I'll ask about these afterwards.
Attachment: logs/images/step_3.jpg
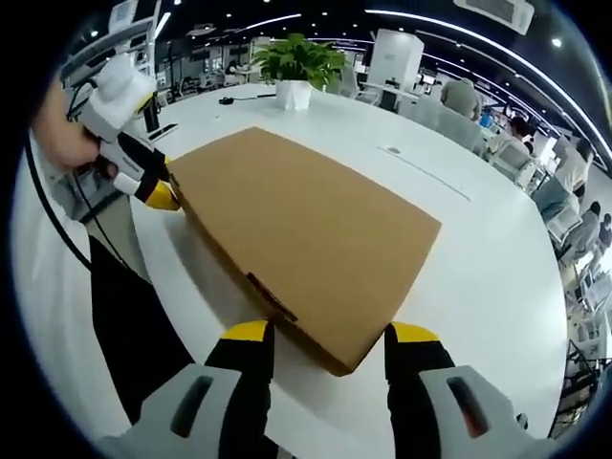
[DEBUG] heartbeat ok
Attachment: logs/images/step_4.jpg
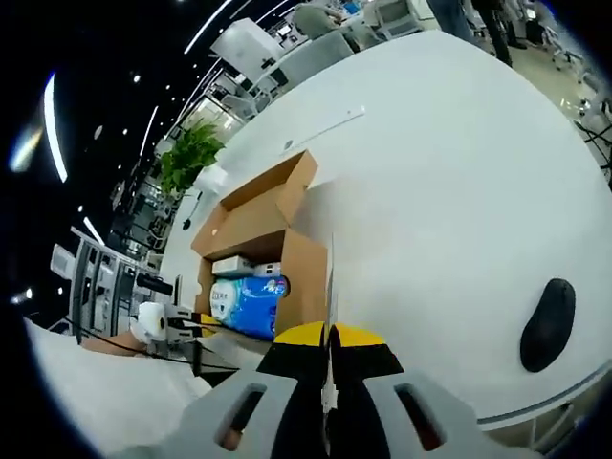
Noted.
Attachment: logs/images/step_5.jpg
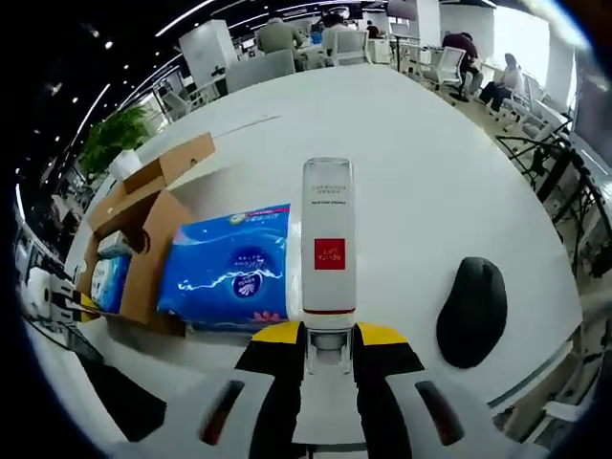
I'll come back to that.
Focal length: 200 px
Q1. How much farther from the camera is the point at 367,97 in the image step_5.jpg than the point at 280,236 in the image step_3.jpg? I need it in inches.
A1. 11.1in

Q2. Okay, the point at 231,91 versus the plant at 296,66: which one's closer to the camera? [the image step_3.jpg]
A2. the plant at 296,66

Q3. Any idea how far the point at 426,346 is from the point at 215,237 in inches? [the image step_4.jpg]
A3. 18.3in

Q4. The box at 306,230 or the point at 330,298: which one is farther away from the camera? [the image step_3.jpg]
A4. the box at 306,230

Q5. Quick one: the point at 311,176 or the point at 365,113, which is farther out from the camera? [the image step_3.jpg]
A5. the point at 365,113

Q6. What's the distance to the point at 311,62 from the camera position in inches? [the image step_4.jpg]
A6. 85.0in

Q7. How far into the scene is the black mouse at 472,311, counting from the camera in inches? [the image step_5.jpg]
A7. 4.9in

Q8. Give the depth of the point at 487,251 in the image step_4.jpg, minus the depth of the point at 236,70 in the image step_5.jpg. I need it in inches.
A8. -26.8in

